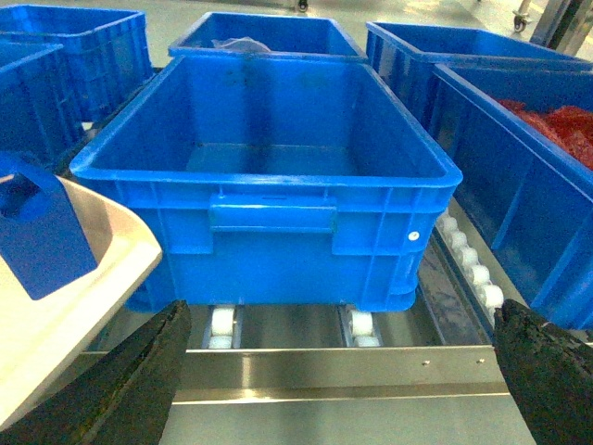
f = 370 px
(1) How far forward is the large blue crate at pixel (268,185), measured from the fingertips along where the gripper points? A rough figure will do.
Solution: Approximately 0.19 metres
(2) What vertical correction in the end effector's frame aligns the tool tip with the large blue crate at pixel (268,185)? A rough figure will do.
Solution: Down by 0.04 metres
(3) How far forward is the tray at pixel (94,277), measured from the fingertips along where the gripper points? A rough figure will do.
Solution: Approximately 0.14 metres
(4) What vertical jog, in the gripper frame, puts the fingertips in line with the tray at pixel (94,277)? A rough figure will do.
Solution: Down by 0.10 metres
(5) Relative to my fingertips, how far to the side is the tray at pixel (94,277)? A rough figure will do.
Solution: Left by 0.17 metres
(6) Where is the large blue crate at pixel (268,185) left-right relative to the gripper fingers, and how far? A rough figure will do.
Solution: Left by 0.04 metres
